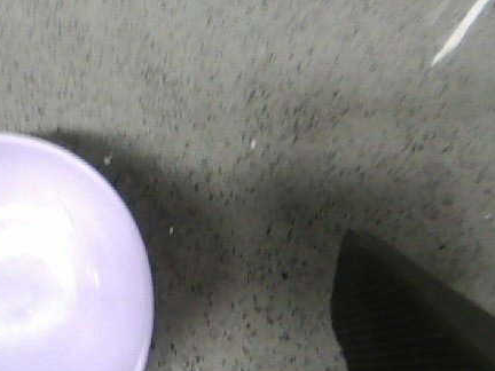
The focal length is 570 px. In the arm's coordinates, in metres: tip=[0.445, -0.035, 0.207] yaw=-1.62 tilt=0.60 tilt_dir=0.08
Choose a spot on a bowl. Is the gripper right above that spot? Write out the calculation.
Bowl: at (64, 346)
Going straight down, the gripper lands at: (188, 266)
Gap right in the picture ≈ -0.053 m
Gap up in the picture ≈ -0.035 m
Picture right, in the arm's axes = (cos(yaw), sin(yaw)) = (cos(-1.62), sin(-1.62)) = (-0.049, -0.999)
Picture up, in the arm's axes = (-sin(yaw), cos(yaw)) = (0.999, -0.049)
Move = gap right × picture right + gap up × picture up = -0.053 × (-0.049, -0.999) + (-0.035) × (0.999, -0.049) = (-0.032, 0.055) m
Goal = tip + move = (0.445, -0.035) + (-0.032, 0.055) = (0.413, 0.020) m
Length of the move = √((-0.032)² + 0.055²) = 0.064 m
Lined up (within 0.02 m)? 0.064 ≥ 0.02, so no
